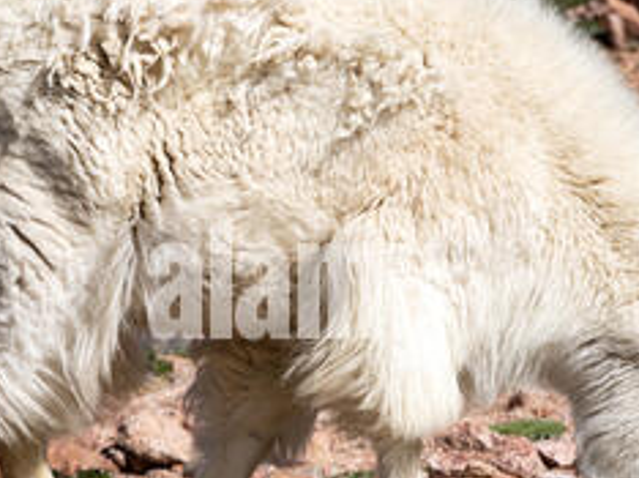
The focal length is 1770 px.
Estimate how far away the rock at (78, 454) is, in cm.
1068.0
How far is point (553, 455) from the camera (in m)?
10.164
